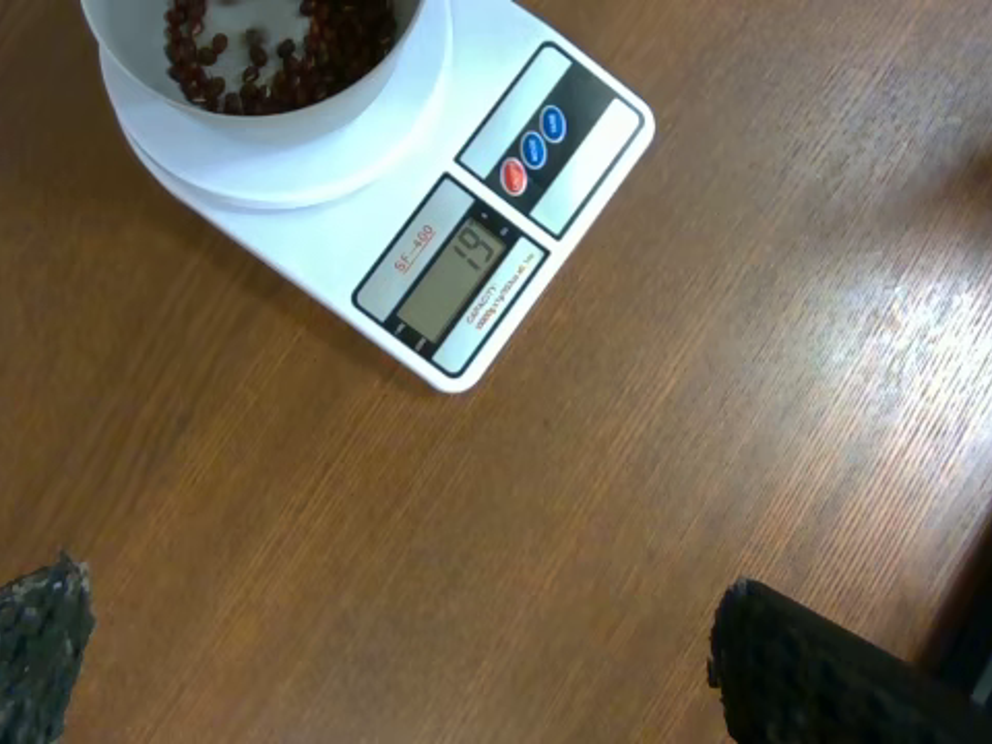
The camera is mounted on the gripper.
fingertip plane to the display (metres): 0.204
fingertip plane to the white bowl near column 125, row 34 (metres): 0.199
fingertip plane to the scale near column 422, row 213 (metres): 0.209
the scale in-plane TCP correction (metres): right by 0.004, then up by 0.009
offset from gripper axis to the white bowl (metres): left by 0.104, then up by 0.077
lateral correction for the display: right
